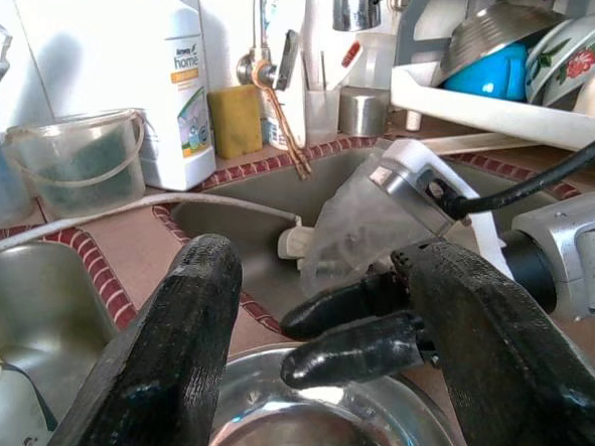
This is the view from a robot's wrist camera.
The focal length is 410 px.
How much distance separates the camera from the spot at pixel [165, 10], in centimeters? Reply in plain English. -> The estimated depth of the spot at pixel [165, 10] from the camera is 39.3 cm.
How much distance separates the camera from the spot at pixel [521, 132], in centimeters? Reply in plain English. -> The estimated depth of the spot at pixel [521, 132] from the camera is 50.8 cm.
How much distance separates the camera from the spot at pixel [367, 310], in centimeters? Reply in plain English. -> The estimated depth of the spot at pixel [367, 310] from the camera is 23.2 cm.
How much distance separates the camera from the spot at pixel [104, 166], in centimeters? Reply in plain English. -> The estimated depth of the spot at pixel [104, 166] from the camera is 39.2 cm.
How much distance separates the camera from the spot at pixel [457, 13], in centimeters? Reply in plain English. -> The estimated depth of the spot at pixel [457, 13] from the camera is 69.0 cm.
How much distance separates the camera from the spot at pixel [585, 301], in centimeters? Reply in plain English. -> The estimated depth of the spot at pixel [585, 301] from the camera is 19.8 cm.
